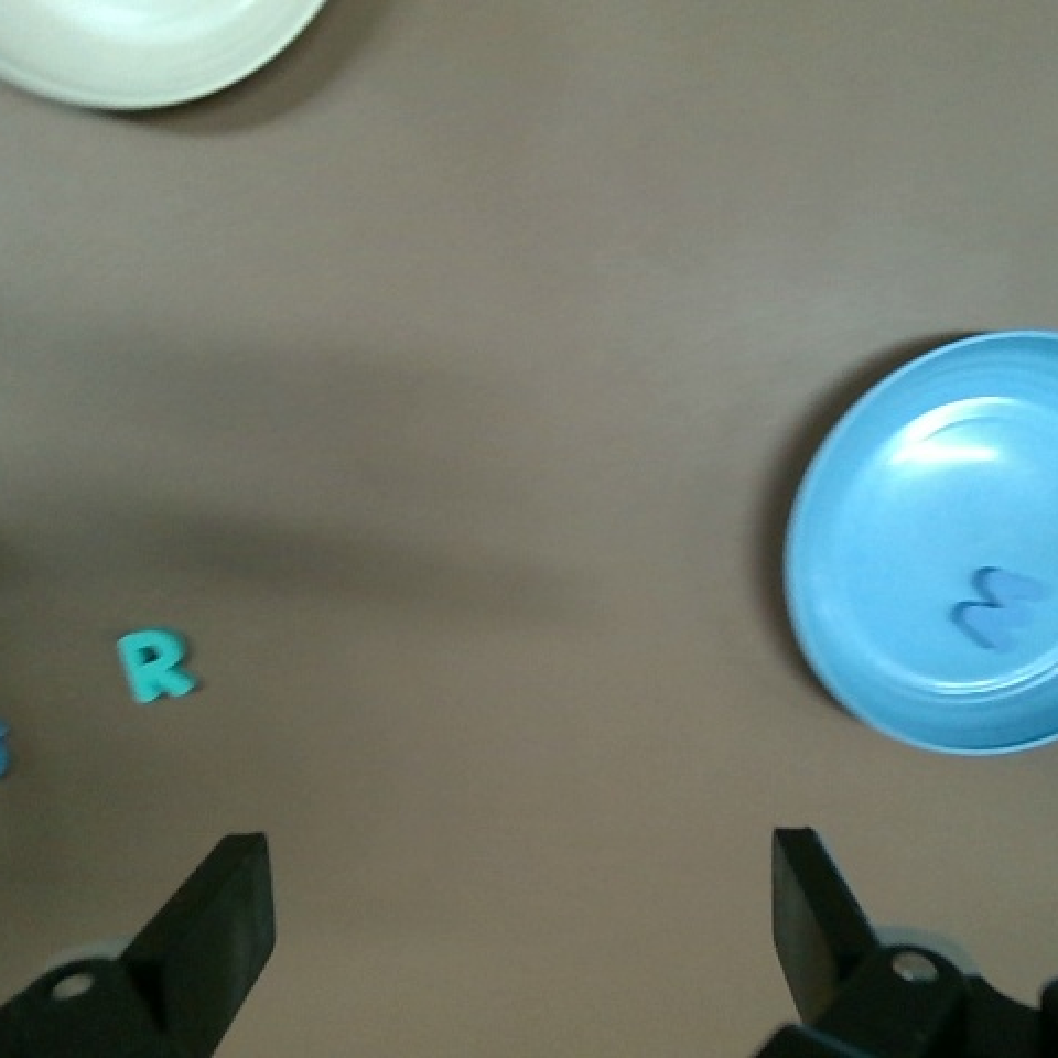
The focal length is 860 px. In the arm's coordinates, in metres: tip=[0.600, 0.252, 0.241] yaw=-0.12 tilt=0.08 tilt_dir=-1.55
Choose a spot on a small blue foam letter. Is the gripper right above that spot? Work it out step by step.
Small blue foam letter: at (150, 651)
Where the gripper would land: (546, 561)
Offset right in the picture ≈ -0.190 m
Offset up in the picture ≈ -0.040 m
Picture right, in the arm's axes = (cos(yaw), sin(yaw)) = (cos(-0.12), sin(-0.12)) = (0.993, -0.120)
Picture up, in the arm's axes = (-sin(yaw), cos(yaw)) = (0.120, 0.993)
Move = offset right · picture right + offset up · picture up = -0.190 · (0.993, -0.120) + (-0.040) · (0.120, 0.993) = (-0.193, -0.017) m
New position = tip + move = (0.600, 0.252) + (-0.193, -0.017) = (0.407, 0.235) m
Length of the move = √((-0.193)² + (-0.017)²) = 0.194 m
Lined up (within 0.02 m)? 0.194 ≥ 0.02, so no
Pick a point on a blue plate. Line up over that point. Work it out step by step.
Blue plate: at (1003, 530)
Where the gripper would land: (546, 561)
Offset right in the picture ≈ 0.217 m
Offset up in the picture ≈ 0.011 m
Picture right, in the arm's axes = (cos(yaw), sin(yaw)) = (cos(-0.12), sin(-0.12)) = (0.993, -0.120)
Picture up, in the arm's axes = (-sin(yaw), cos(yaw)) = (0.120, 0.993)
Move = offset right · picture right + offset up · picture up = 0.217 · (0.993, -0.120) + 0.011 · (0.120, 0.993) = (0.217, -0.015) m
New position = tip + move = (0.600, 0.252) + (0.217, -0.015) = (0.817, 0.237) m
Length of the move = √(0.217² + (-0.015)²) = 0.218 m
Lined up already (within 0.02 m)? 0.218 ≥ 0.02, so no
